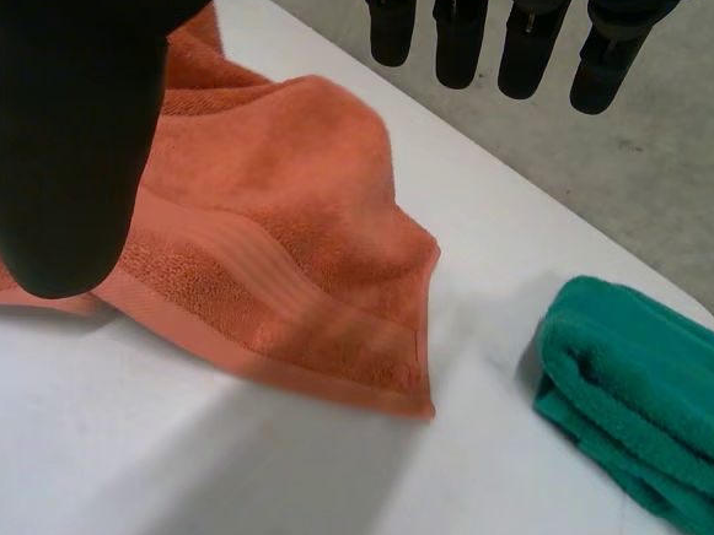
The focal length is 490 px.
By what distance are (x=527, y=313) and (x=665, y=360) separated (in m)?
0.108

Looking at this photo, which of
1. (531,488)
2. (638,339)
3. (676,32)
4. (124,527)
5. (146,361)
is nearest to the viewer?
(124,527)

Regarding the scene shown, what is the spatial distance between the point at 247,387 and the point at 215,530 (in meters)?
0.069

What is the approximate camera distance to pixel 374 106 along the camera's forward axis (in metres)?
0.600

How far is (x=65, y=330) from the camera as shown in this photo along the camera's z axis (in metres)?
0.230

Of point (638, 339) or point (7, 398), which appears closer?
point (7, 398)

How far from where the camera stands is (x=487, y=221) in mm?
506

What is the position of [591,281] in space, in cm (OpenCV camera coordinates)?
(20.8, 1.2, 42.4)

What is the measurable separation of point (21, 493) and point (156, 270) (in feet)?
0.333

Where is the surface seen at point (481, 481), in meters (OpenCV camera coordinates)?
(0.070, 0.120, 0.271)

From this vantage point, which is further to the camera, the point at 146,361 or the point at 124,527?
the point at 146,361

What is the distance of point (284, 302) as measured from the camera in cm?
27.1

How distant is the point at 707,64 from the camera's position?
516mm

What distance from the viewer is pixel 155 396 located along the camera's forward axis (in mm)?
227

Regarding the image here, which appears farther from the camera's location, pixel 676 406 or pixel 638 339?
pixel 638 339

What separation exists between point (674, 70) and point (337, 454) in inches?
22.29

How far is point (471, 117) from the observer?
0.667 meters

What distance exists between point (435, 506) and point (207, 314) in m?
0.152

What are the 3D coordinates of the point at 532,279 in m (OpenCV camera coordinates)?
(0.168, 0.011, 0.458)

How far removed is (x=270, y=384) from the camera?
257 millimetres

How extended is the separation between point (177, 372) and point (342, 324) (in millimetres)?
97

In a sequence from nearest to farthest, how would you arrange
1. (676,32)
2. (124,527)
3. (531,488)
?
(124,527) → (531,488) → (676,32)

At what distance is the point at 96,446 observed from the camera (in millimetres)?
202
